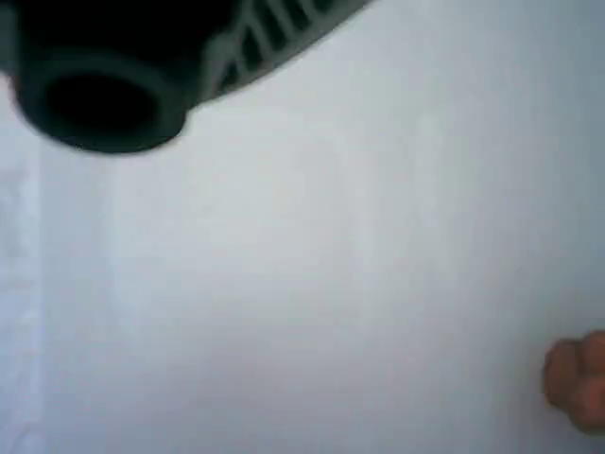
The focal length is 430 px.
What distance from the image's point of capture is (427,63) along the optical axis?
0.647ft

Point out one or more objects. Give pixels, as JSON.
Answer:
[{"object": "black sleeve", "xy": [95, 99]}]

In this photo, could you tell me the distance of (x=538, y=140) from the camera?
204 mm

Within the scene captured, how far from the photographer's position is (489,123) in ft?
0.666

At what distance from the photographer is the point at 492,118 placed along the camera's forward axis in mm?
202

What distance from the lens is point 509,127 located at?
20.3 cm
